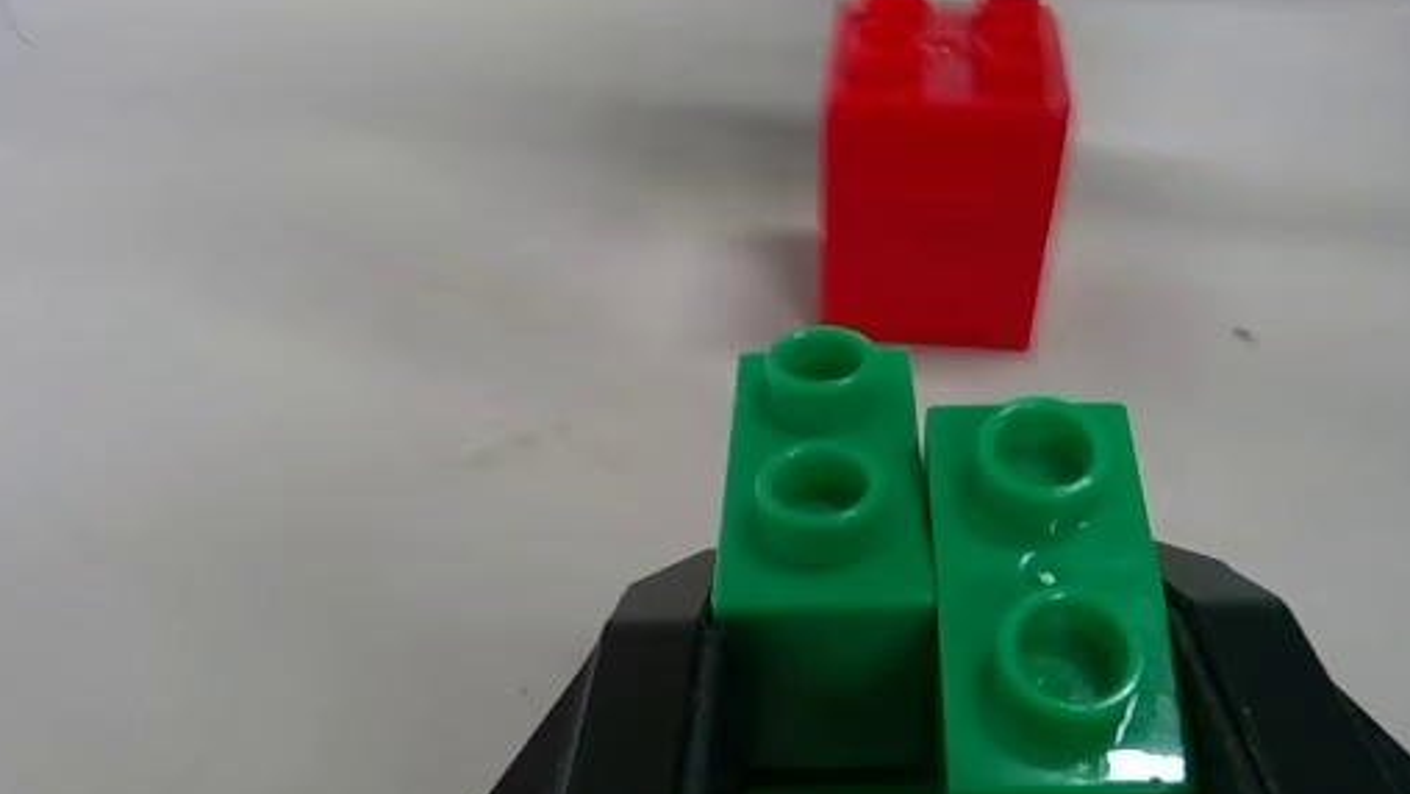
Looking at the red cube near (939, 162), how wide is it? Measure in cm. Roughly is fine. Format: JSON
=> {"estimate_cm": 3}
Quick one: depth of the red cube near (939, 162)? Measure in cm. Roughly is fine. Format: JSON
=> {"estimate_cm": 15}
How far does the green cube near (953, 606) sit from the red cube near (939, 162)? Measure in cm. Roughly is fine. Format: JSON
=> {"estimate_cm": 9}
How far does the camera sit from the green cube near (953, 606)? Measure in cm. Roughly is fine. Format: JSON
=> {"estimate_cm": 8}
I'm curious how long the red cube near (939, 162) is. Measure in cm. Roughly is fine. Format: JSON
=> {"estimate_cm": 5}
